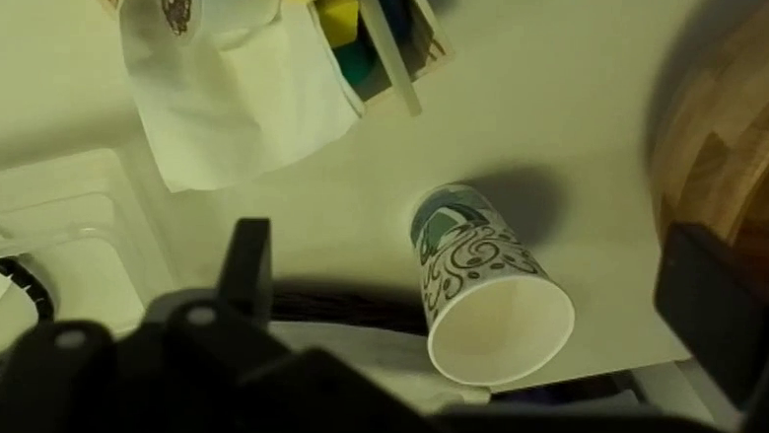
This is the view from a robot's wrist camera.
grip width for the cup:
76mm.
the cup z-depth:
450mm.
